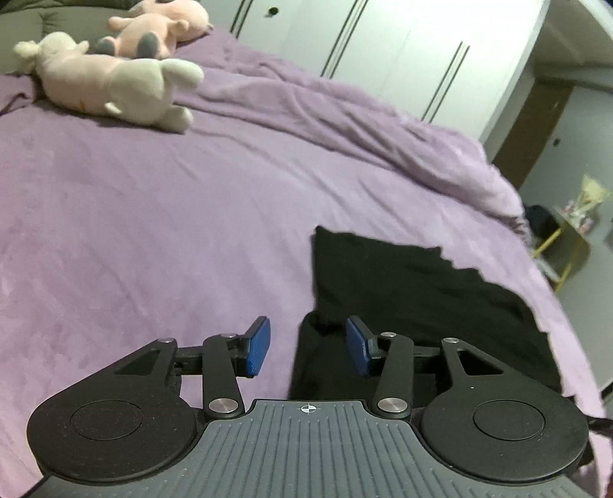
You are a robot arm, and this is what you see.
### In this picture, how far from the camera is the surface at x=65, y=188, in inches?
~10.2 inches

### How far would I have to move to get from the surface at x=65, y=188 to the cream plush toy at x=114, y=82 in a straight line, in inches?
~10.7 inches

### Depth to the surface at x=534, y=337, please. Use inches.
~14.7 inches

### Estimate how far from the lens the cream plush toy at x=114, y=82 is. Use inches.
~14.8 inches

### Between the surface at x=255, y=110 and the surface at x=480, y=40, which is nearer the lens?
The surface at x=255, y=110

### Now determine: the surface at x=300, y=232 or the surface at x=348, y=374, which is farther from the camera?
The surface at x=300, y=232

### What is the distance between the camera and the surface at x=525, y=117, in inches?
~102.0 inches

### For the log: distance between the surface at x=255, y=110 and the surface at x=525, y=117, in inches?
~149.4 inches

